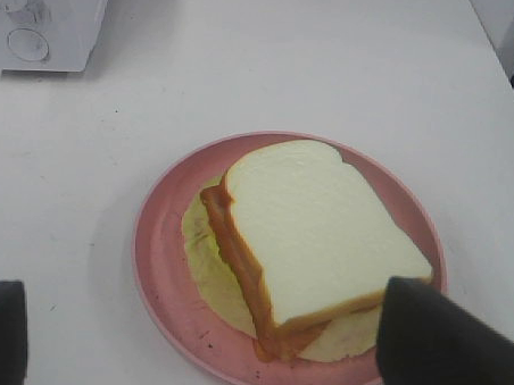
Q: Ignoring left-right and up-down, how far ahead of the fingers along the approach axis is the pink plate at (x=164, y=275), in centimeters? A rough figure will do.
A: 24
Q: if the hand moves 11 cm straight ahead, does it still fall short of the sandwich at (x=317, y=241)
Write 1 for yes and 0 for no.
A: 1
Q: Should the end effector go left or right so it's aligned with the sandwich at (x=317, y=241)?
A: right
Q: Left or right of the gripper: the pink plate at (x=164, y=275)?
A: left
